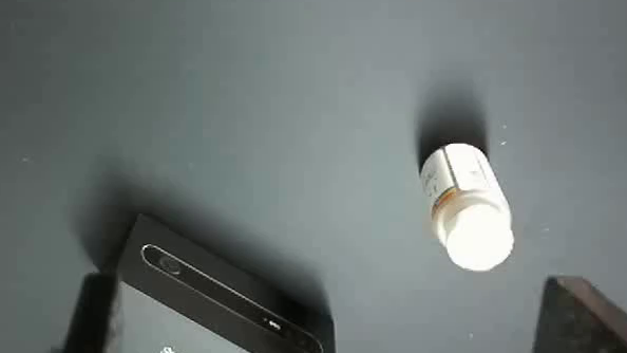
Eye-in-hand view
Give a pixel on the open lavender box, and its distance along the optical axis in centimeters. I can't tell, because I don't see any open lavender box.
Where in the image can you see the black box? <228, 346>
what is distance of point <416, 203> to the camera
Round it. 64 cm.
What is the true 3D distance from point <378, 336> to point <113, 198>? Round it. 27 cm.
